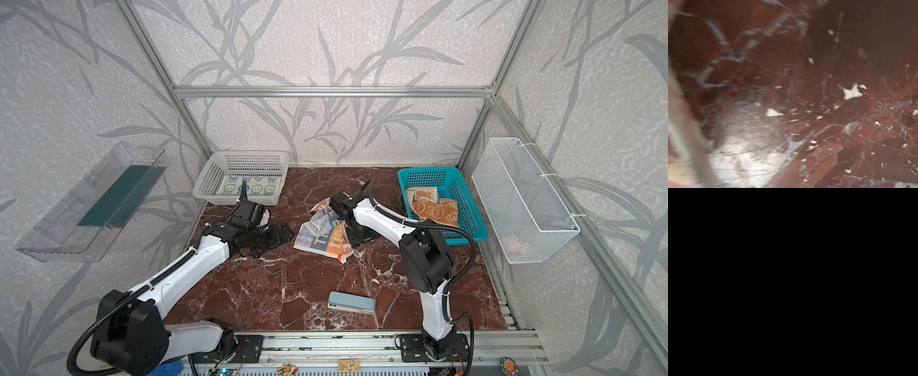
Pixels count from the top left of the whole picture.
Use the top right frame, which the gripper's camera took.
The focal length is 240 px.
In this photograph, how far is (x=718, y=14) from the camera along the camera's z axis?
0.127 m

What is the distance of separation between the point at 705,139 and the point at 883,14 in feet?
0.399

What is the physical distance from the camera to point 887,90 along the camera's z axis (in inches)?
5.98

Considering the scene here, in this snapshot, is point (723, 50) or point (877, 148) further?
point (877, 148)

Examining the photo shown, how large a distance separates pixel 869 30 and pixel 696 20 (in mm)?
91

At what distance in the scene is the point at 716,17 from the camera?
0.418 feet

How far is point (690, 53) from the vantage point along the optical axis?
0.131 metres

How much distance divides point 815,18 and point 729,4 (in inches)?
1.70

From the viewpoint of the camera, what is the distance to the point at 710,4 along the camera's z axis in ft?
0.412

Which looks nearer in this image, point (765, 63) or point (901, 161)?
point (765, 63)

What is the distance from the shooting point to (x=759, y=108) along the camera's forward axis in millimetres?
144

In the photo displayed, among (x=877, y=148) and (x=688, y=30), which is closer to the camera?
(x=688, y=30)

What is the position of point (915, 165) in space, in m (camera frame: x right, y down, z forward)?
(0.095, 0.052, 0.174)

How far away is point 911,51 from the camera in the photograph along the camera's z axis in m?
0.145

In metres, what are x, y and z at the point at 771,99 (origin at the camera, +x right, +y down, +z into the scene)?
(-0.011, 0.003, 0.143)

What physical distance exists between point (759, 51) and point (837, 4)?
0.161 ft

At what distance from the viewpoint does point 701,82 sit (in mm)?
136
